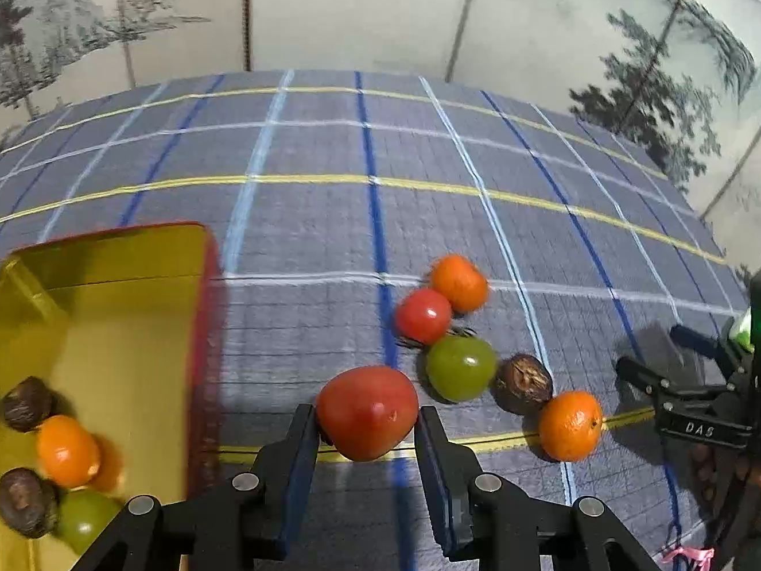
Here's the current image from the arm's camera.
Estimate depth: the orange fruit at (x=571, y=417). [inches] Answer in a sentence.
The camera sees the orange fruit at (x=571, y=417) at a depth of 6.2 inches.
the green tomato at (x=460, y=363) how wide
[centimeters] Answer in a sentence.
The span of the green tomato at (x=460, y=363) from edge to edge is 3.6 centimeters.
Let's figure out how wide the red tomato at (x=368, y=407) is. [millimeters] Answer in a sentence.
Measured across, the red tomato at (x=368, y=407) comes to 32 millimeters.
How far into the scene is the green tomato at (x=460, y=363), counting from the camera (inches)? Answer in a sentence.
In camera coordinates, the green tomato at (x=460, y=363) has a depth of 6.7 inches.
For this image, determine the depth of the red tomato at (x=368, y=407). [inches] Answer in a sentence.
The range from the camera to the red tomato at (x=368, y=407) is 4.0 inches.
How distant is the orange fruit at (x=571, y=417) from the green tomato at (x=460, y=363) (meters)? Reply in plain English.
Straight-line distance, the green tomato at (x=460, y=363) to the orange fruit at (x=571, y=417): 0.068 meters.
